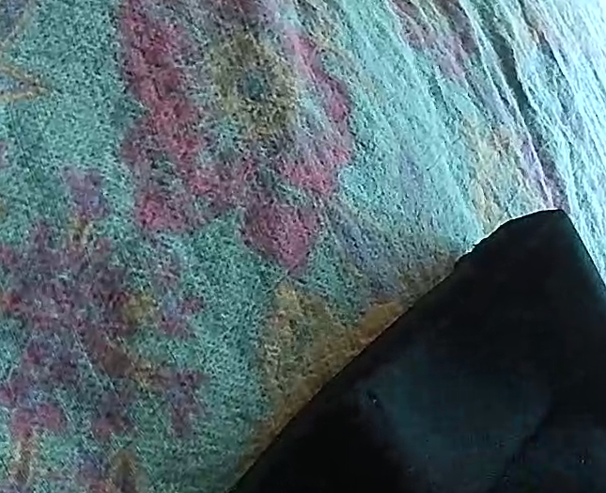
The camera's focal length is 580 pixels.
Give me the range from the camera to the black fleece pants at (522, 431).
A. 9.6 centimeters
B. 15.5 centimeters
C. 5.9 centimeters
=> B.
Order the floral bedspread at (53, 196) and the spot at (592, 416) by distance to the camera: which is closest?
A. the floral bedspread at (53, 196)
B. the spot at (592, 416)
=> A.
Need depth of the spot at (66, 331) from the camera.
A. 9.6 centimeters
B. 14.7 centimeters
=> A.
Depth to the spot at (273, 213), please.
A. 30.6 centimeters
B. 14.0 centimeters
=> B.
